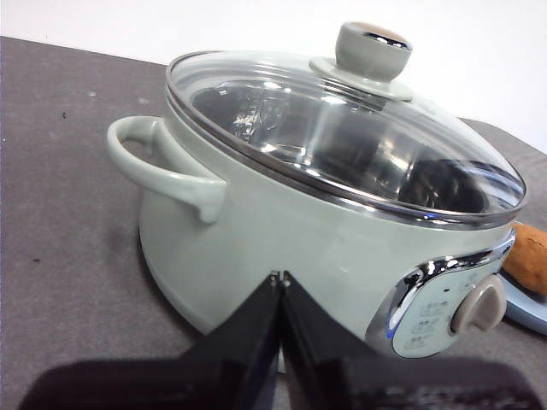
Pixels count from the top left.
| how much farther the spot at pixel column 53, row 269 is than the steamer at column 282, row 231 | 8.1 cm |
| range to the spot at pixel column 99, row 281 | 26.7 cm |
| farther item, the spot at pixel column 305, row 219 vs the spot at pixel column 187, row 354 | the spot at pixel column 305, row 219 |
| proximity winner the spot at pixel column 515, row 92 vs the spot at pixel column 362, row 225 | the spot at pixel column 362, row 225 |
| real distance the steamer at column 282, row 231 to the spot at pixel column 200, row 258 | 5.5 cm |
